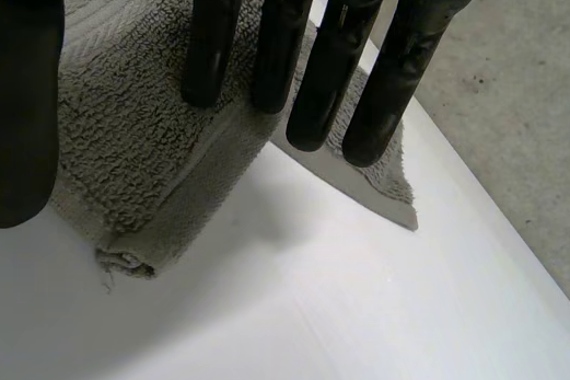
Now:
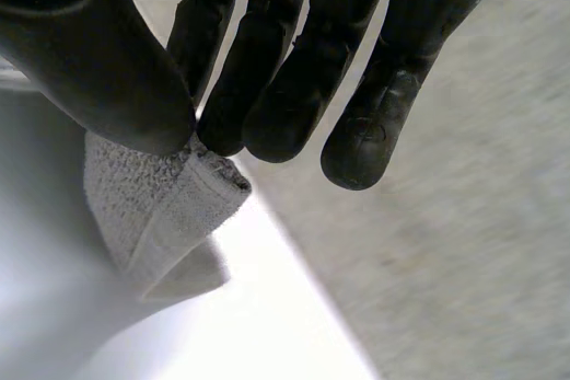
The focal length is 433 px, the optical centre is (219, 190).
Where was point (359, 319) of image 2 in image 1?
[566, 262]
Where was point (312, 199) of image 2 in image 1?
[506, 128]
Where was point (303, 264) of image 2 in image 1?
[493, 201]
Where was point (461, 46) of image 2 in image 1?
out of view
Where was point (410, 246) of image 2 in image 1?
out of view
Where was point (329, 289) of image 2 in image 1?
[526, 229]
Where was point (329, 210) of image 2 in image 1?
[530, 139]
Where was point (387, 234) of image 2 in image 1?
out of view
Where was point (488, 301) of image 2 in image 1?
out of view
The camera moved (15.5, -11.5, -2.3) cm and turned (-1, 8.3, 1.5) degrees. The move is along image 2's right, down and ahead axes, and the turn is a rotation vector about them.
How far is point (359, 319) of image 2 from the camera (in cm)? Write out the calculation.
Same point in image 1: (566, 262)
Lens distortion: too large to triangulate
Depth by eye ~ 61.8 cm
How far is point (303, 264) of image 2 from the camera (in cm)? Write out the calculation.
Same point in image 1: (493, 201)
Lens distortion: small
Corrected for the turn = (493, 201) rotated by (1, -8.3, -1.5) degrees = (412, 187)
Parallax in x = 412 - 303 = 109 px
Pixels from centre = 412 - 219 = 193 px
Depth = (focal length * move right - pixels from centre * move ahead) / parallax = (433 * 15.5 - 193 * (-2.3)) / 109 = (6711.5 - (-443.9)) / 109 = 7155.4 / 109 = 65.6 cm
